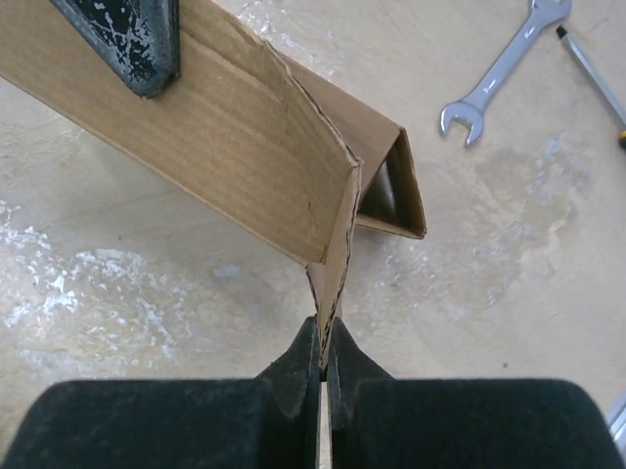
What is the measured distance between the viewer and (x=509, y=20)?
1.100 feet

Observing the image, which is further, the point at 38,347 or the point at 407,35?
the point at 407,35

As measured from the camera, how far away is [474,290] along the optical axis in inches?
11.37

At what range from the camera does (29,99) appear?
0.289 m

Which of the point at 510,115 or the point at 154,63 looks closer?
the point at 154,63

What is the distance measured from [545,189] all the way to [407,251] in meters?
0.119

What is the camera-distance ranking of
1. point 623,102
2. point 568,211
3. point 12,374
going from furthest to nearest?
point 623,102
point 568,211
point 12,374

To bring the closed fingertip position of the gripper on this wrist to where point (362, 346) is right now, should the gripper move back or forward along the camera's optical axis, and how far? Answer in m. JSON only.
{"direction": "forward", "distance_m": 0.127}

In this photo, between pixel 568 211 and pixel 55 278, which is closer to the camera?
pixel 55 278

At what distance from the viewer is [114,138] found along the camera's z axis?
124 millimetres

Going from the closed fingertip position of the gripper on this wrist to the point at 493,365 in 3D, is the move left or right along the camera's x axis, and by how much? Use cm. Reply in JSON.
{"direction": "right", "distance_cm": 11.8}

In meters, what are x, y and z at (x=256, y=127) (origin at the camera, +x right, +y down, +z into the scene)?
(-0.015, -0.029, 0.115)

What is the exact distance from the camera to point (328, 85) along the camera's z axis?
0.208 meters

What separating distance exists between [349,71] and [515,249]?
0.177 m

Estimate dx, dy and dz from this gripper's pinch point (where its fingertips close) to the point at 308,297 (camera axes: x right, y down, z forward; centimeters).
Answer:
(-0.7, 1.3, 13.0)

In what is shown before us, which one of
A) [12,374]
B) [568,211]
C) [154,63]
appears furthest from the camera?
[568,211]

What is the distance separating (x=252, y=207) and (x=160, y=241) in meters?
0.174

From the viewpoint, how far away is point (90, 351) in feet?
0.858

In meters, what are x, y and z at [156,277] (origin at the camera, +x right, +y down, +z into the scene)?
(-0.100, 0.027, 0.273)

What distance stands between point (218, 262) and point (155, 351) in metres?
0.067

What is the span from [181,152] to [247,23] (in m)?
0.233

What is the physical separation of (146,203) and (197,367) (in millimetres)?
111

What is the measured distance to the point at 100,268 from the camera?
10.68 inches

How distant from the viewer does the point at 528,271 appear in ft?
0.969

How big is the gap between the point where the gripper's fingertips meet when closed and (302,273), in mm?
134

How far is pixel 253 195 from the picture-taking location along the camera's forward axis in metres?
0.122

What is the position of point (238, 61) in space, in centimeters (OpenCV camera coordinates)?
(-1.9, -4.4, 10.9)
